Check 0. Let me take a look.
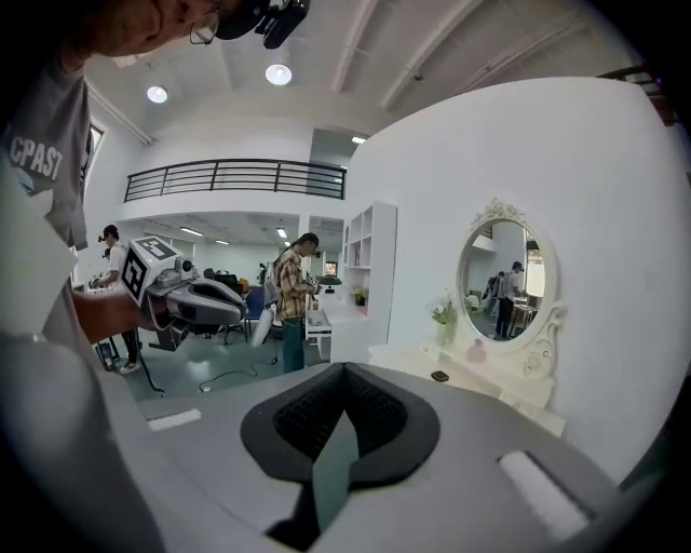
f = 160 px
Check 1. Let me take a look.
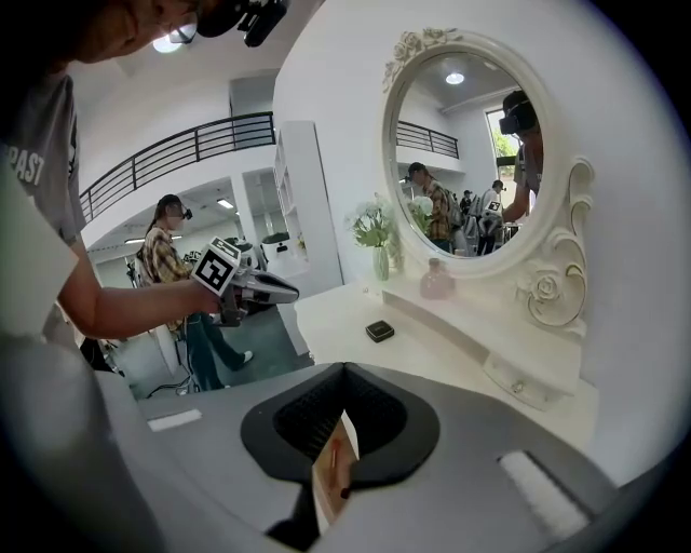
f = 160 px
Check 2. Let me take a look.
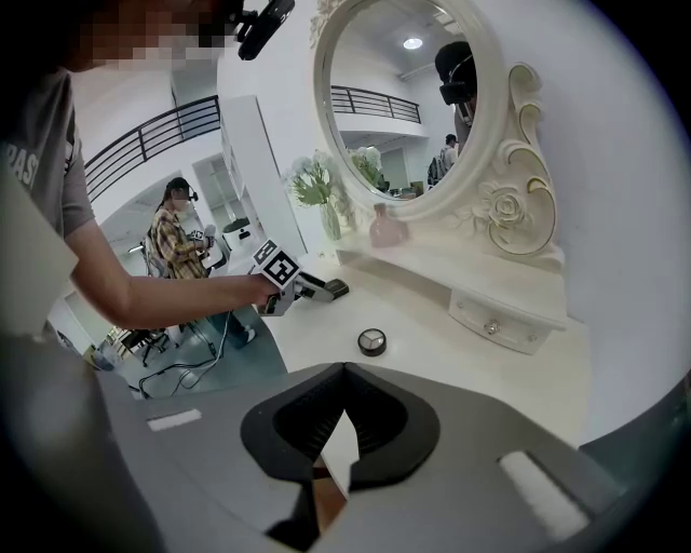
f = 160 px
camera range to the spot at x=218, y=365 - 129 cm.
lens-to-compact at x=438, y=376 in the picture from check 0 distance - 64 cm.
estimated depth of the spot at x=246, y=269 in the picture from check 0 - 580 cm.
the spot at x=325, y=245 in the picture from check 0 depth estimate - 522 cm.
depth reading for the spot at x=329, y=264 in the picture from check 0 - 549 cm.
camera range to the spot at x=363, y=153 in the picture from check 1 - 60 cm.
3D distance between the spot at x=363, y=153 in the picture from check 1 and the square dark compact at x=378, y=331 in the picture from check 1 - 70 cm.
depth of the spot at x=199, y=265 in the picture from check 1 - 22 cm.
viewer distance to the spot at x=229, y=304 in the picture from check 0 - 19 cm.
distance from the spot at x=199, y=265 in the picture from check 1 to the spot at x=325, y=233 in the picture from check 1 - 110 cm.
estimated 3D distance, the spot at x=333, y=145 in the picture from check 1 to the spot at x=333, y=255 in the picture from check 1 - 80 cm.
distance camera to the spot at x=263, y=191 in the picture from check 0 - 314 cm.
